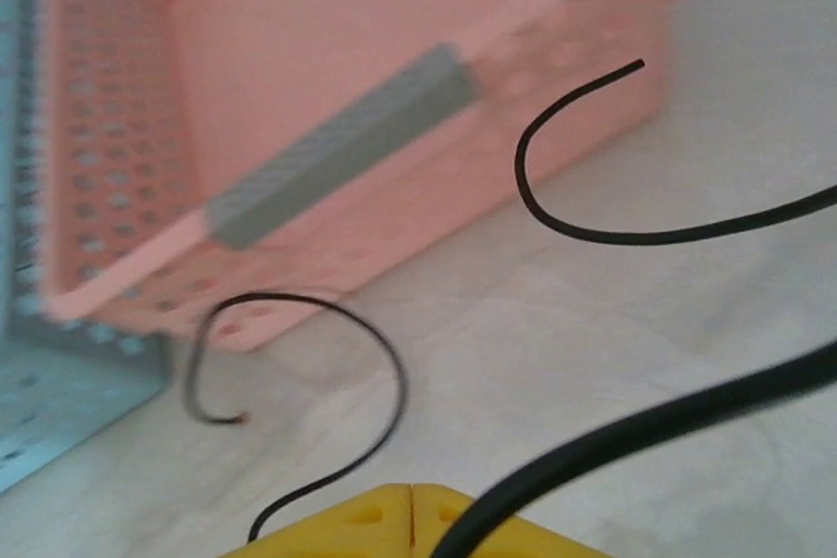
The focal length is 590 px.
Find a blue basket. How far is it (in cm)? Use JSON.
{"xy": [26, 385], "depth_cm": 21.6}
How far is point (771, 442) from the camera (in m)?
0.154
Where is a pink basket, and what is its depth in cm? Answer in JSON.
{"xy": [281, 111], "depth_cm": 29.1}
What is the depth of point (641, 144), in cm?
20.1
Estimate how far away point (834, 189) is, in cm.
16.9
